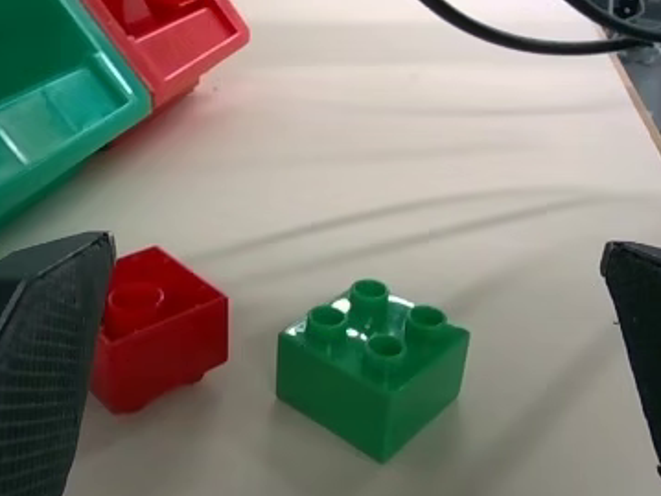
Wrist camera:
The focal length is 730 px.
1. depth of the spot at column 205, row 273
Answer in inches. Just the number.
8.9
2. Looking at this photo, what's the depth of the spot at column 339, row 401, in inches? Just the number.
6.5
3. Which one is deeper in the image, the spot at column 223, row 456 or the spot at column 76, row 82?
spot at column 76, row 82
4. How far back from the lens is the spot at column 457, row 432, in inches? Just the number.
6.9
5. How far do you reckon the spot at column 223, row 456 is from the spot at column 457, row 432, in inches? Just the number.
2.2
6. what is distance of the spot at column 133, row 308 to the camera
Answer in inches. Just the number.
7.0
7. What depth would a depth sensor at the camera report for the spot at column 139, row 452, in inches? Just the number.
6.3
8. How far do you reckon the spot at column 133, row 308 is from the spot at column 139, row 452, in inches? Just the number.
1.4
